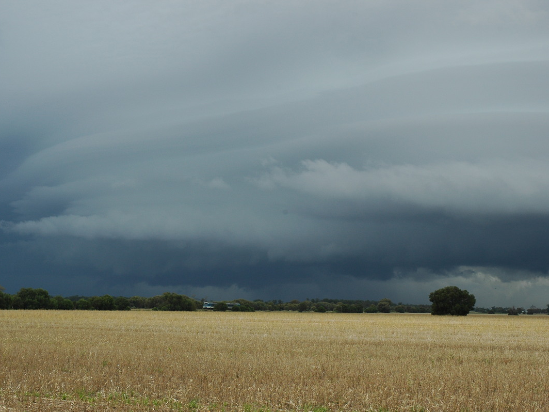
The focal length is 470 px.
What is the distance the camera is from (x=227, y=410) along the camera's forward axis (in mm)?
12083

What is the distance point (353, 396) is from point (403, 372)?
4.56m

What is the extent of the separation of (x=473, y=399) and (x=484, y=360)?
1008 cm

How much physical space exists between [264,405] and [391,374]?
6.33m

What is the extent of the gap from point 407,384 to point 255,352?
9398 millimetres

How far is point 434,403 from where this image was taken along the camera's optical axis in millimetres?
12833

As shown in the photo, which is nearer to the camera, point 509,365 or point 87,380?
point 87,380

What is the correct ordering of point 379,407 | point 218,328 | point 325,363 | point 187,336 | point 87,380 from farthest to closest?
point 218,328 → point 187,336 → point 325,363 → point 87,380 → point 379,407

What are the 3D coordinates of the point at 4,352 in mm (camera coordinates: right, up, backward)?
(-11415, -6224, -19680)

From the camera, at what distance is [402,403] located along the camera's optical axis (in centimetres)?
1282

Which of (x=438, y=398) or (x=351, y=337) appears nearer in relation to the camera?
(x=438, y=398)

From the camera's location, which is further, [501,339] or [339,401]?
[501,339]

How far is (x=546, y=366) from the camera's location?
20217 millimetres

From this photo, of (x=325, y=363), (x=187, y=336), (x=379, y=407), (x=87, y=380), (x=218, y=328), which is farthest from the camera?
(x=218, y=328)

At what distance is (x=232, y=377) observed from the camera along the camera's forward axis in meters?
15.9

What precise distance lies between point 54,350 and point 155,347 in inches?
192

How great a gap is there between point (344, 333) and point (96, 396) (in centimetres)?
2788

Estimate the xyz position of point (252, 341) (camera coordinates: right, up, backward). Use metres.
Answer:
(-1.40, -8.41, -29.09)

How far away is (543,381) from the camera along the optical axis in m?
16.3

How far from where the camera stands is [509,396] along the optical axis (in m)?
13.5

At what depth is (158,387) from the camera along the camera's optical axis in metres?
14.2

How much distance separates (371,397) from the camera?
43.5 ft

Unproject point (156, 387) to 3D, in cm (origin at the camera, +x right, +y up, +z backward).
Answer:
(-360, -553, -1420)
